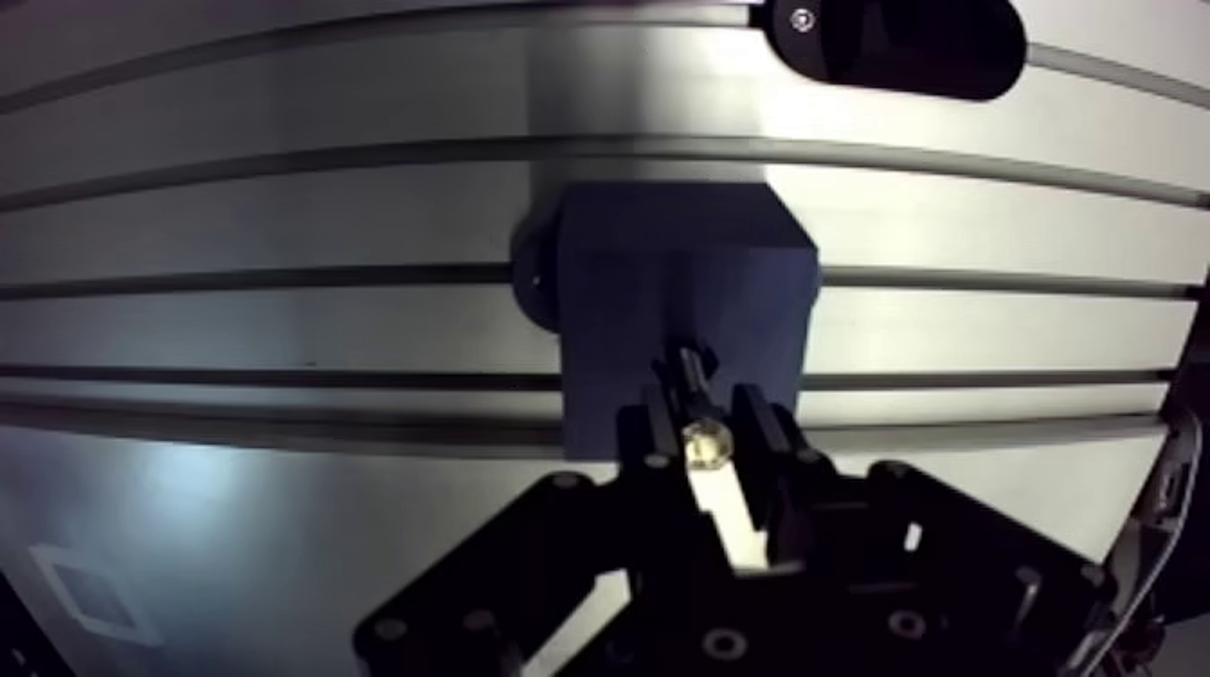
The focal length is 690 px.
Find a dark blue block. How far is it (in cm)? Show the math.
Location: (685, 270)
Edge pixels: (551, 332), (815, 254)
Apparent span = sqrt((815 - 551)^2 + (332 - 254)^2) = 275 px
Physical span: about 7.9 cm
Distance = focal length * physical span / apparent span = 690 * 7.9 / 275 = 19.8 cm
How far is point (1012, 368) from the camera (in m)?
0.279
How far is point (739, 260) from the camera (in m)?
0.190
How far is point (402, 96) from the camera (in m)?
0.237
